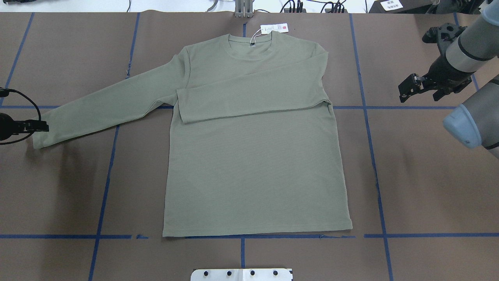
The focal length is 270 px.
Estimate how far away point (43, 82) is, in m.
0.93
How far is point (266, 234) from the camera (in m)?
0.76
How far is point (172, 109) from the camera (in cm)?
89.0
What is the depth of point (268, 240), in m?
0.76
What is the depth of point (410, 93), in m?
0.68
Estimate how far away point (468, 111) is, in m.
0.49
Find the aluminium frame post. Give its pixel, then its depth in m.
(243, 8), 0.989 m
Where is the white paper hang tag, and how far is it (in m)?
(281, 27), 1.018 m
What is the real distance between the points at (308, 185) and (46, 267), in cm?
74.7
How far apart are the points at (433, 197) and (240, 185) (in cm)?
56.8
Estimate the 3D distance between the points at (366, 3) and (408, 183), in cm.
82.8
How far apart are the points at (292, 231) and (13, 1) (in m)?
1.46
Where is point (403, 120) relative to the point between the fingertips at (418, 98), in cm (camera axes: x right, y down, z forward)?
4.8, 4.6, 15.7
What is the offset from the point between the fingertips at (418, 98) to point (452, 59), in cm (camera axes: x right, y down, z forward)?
-3.7, -5.4, -17.4
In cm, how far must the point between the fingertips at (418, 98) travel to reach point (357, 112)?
19.3
